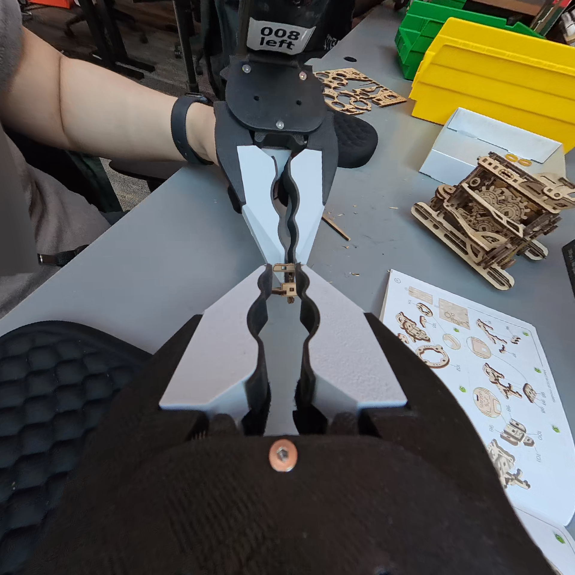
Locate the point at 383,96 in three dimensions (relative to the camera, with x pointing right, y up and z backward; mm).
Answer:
(192, 382, -483)

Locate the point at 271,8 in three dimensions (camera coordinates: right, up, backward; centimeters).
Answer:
(-0.9, 14.7, -12.7)

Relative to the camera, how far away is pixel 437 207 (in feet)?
0.979

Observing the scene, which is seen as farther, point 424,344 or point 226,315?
point 424,344

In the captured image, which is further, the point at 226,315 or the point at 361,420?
the point at 226,315

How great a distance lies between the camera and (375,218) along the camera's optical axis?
0.292 metres

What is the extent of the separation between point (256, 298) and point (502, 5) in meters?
1.944

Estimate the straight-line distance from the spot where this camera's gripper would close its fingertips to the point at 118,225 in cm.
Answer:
20.0

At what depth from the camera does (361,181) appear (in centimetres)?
33.0

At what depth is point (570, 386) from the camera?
0.670 feet

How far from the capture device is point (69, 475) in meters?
0.130

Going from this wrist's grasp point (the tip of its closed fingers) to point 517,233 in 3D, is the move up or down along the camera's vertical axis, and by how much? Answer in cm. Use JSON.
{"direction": "up", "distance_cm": 3.6}

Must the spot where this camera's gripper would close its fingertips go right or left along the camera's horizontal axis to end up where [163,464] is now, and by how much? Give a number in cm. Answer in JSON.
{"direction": "left", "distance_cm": 2.4}

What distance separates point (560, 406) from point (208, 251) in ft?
1.038

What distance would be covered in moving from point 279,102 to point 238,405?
0.638 feet

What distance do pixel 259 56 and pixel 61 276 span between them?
9.27 inches

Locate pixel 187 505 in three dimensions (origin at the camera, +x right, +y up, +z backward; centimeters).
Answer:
(-1.8, -3.9, -4.3)

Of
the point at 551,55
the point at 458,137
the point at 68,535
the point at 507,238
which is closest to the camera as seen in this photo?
the point at 68,535

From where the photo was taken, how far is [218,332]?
8.7 centimetres

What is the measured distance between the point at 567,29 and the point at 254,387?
1.253m

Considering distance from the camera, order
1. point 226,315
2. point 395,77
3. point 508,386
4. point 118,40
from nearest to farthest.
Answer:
point 226,315, point 508,386, point 395,77, point 118,40

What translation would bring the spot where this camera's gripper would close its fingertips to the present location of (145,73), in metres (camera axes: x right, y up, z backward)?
(-1.185, 1.771, -1.861)

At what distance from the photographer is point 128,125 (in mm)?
266

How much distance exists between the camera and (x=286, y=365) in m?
0.190

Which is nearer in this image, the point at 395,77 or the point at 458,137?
the point at 458,137

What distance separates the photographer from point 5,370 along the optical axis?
0.497 feet

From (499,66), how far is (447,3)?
119.4cm
